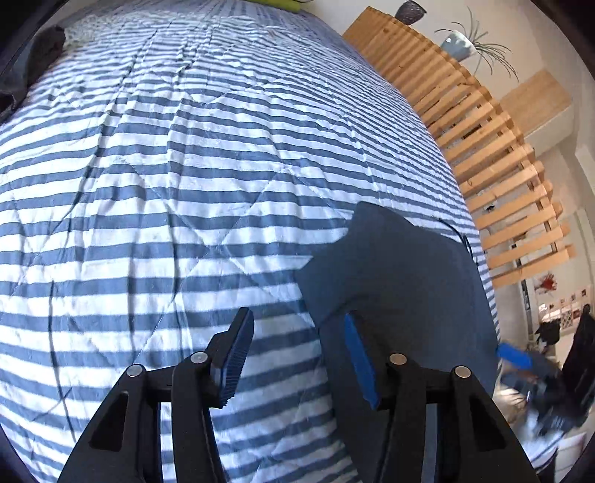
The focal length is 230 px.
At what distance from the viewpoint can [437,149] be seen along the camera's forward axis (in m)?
0.442

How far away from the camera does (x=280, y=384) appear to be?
111 mm

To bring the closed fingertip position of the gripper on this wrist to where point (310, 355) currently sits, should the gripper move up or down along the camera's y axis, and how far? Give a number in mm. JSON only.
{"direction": "down", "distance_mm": 26}

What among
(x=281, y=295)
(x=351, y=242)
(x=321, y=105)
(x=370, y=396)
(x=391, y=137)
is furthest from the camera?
(x=391, y=137)

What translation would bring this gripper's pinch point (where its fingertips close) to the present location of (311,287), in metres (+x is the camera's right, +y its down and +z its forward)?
(0.009, -0.013, 0.010)

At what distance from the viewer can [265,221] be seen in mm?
143

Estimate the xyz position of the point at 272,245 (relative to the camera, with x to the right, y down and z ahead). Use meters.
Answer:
(-0.015, -0.004, 0.140)

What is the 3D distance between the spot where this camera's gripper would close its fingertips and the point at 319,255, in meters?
0.041

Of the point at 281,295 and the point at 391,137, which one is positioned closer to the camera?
the point at 281,295

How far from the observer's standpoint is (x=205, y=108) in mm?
152

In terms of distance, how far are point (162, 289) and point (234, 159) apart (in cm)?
10.1

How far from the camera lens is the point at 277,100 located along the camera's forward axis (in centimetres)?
19.9

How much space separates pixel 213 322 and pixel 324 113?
24.6 cm

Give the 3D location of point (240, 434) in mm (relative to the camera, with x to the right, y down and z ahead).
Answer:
(-30, 96, 90)

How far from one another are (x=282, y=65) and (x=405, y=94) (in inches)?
21.05

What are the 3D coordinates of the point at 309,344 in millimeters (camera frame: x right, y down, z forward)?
(7, 55, 128)

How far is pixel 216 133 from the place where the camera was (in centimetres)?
14.8

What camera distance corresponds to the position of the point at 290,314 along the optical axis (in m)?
0.129

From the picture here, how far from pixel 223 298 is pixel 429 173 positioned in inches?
15.19

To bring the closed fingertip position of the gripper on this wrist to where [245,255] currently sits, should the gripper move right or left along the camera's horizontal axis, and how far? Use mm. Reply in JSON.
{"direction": "left", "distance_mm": 29}

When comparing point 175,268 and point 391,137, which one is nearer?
point 175,268

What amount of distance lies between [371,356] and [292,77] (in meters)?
0.315

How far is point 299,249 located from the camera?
14.8 centimetres

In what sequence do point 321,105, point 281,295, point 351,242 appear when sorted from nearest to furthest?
1. point 281,295
2. point 351,242
3. point 321,105

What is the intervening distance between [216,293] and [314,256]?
0.224 feet

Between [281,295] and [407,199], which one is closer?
[281,295]

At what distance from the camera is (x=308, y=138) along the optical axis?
0.197 metres
